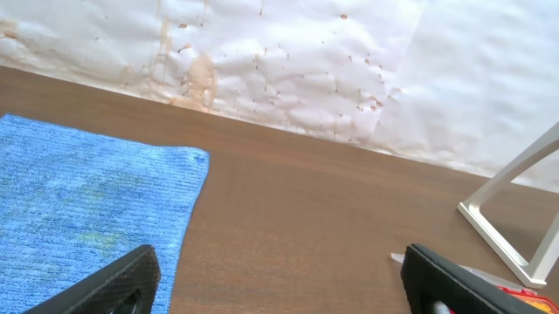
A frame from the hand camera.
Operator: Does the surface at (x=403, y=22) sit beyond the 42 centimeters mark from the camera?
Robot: yes
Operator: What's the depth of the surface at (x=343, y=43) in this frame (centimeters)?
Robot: 54.7 centimeters
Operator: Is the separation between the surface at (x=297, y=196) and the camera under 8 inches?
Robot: no
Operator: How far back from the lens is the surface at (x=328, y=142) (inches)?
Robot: 24.5 inches
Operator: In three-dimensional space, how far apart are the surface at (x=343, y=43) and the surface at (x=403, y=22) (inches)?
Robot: 4.6 inches
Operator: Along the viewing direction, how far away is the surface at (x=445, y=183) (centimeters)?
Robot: 59.8 centimeters
